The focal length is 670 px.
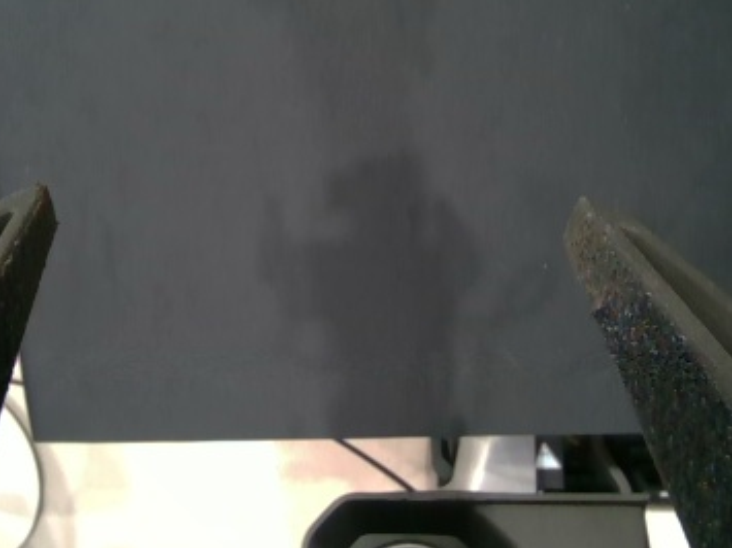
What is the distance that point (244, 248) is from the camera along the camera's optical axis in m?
0.431

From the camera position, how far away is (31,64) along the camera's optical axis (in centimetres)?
40.8

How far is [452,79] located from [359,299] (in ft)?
0.484

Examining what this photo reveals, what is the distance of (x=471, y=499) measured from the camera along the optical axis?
0.499m

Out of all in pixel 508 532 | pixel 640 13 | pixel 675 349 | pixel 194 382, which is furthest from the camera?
pixel 508 532

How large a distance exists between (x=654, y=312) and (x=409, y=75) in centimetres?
32.9

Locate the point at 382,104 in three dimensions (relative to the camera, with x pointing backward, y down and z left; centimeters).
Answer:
(-41.3, -10.5, -0.9)

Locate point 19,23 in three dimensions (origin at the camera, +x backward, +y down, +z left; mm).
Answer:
(-403, -166, 228)

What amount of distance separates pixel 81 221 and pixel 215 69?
0.449 feet

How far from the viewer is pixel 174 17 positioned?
0.403 m

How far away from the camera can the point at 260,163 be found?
0.420 meters

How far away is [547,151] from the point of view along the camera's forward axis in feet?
1.373

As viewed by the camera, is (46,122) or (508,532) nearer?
(46,122)

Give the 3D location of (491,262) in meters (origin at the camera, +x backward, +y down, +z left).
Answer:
(-0.432, -0.008, -0.075)

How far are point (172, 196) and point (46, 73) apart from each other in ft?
0.389

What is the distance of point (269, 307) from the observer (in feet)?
1.438

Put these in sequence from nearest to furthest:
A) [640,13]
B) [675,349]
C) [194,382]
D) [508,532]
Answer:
[675,349]
[640,13]
[194,382]
[508,532]

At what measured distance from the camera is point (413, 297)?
1.431 feet

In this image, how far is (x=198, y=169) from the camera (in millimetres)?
421

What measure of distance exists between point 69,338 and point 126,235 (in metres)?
0.086

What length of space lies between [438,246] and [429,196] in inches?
1.23

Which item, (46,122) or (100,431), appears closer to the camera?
(46,122)
